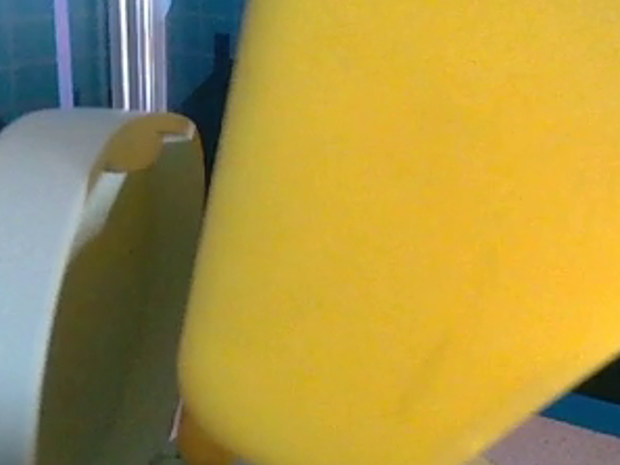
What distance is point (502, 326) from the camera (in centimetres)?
4.1

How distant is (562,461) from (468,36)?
1.961 feet

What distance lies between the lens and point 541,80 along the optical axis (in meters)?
0.038

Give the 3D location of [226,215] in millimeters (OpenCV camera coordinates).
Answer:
(-5, -1, 44)

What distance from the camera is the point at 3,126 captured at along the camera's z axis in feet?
2.241

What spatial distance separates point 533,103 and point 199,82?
76.5cm

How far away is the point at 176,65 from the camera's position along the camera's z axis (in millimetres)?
789

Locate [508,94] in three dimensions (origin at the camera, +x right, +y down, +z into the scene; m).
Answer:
(0.009, -0.006, 0.038)

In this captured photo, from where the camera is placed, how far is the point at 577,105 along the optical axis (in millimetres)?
37

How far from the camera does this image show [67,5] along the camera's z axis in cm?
72.2

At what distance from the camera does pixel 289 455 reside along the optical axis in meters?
0.047

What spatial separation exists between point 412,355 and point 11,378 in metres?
0.026

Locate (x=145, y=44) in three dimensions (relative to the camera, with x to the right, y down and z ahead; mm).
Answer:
(-153, -173, 775)

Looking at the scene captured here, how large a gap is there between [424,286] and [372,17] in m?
0.013

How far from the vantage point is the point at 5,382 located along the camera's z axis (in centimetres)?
5.2

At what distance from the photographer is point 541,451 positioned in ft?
1.938
